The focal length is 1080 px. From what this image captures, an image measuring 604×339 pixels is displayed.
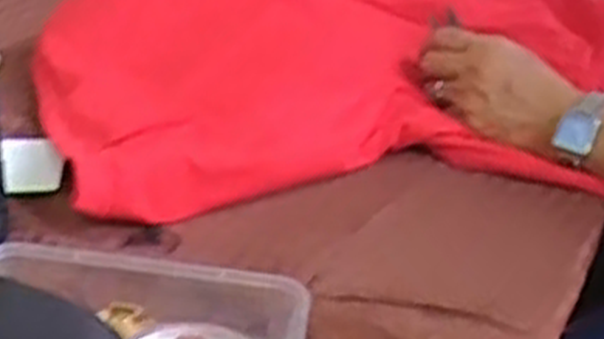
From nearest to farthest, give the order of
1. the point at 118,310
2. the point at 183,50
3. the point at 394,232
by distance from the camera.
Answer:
1. the point at 118,310
2. the point at 394,232
3. the point at 183,50

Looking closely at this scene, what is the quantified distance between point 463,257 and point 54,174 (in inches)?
10.53

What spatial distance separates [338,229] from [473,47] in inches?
8.09

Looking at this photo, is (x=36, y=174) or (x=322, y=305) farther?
(x=36, y=174)

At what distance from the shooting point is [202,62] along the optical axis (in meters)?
0.74

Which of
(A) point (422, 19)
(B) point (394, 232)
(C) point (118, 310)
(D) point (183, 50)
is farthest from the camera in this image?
(A) point (422, 19)

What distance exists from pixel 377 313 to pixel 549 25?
1.569 feet

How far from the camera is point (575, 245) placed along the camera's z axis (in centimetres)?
70.3

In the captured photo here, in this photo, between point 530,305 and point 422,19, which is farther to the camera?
point 422,19

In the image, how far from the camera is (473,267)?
2.135 ft

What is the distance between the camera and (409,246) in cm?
66.9

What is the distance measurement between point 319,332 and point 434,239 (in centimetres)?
13.8

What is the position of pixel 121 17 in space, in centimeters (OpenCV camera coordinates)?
(-13.1, -11.0, 78.4)

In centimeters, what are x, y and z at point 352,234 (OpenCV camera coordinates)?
(3.2, 4.1, 67.6)

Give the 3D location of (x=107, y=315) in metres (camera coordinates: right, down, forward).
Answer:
(-0.105, 0.078, 0.579)

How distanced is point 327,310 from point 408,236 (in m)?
0.10

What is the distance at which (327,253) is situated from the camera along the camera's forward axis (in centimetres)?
66.2

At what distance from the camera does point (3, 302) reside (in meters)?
0.52

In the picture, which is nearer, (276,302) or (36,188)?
(276,302)

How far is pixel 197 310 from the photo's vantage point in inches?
23.23

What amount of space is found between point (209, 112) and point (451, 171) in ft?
0.60

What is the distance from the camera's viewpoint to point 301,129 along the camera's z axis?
28.26 inches

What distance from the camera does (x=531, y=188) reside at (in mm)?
757
